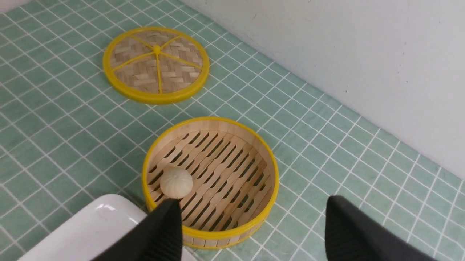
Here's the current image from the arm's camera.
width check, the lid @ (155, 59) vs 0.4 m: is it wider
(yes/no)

No

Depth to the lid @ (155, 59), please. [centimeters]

The camera is 71.7 cm from the lid @ (155, 59).

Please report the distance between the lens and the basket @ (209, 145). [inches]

I'd say 24.2 in.

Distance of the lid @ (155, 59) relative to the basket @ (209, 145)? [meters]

It comes to 0.246 m.

